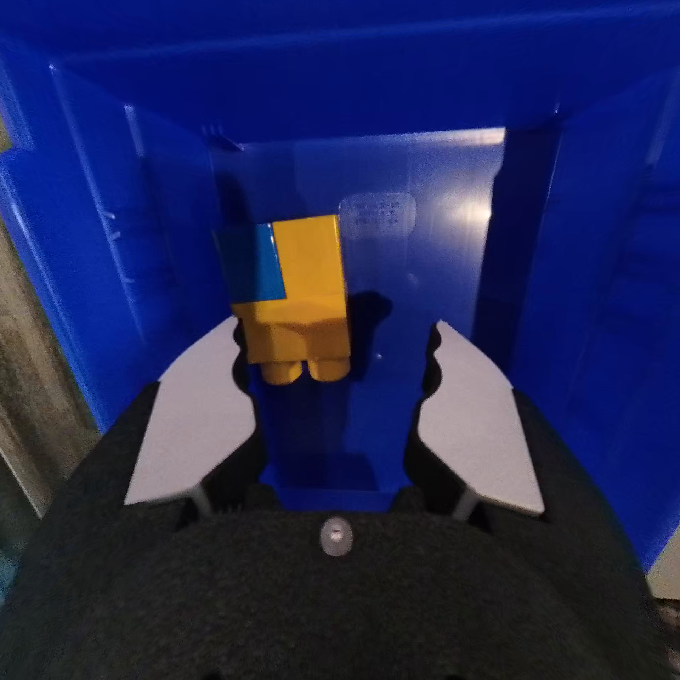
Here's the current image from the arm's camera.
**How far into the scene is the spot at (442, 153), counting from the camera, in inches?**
Approximately 5.9 in

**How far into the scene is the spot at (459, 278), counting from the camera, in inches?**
Approximately 6.9 in

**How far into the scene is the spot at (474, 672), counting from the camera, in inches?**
Approximately 1.5 in

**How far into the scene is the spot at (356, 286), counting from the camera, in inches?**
Approximately 7.1 in

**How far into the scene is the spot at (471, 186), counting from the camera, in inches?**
Approximately 6.1 in

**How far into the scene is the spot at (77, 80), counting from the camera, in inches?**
Approximately 3.5 in

